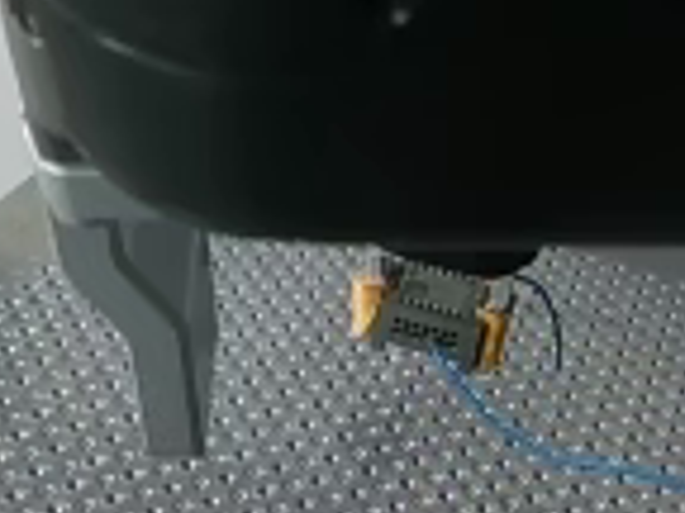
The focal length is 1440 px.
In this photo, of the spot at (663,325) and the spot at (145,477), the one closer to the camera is the spot at (145,477).
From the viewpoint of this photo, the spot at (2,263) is 32.3 in away.
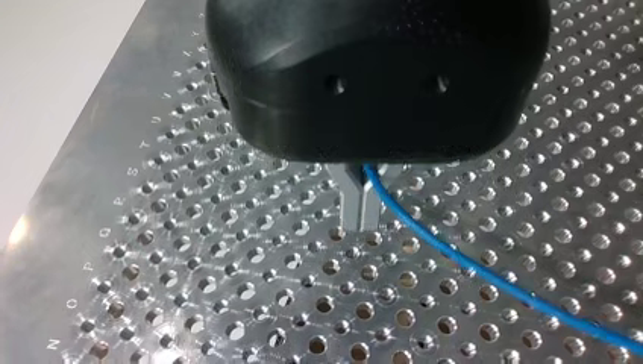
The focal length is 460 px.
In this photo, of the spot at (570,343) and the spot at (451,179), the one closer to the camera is the spot at (570,343).
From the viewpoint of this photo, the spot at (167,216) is 10.0 in away.
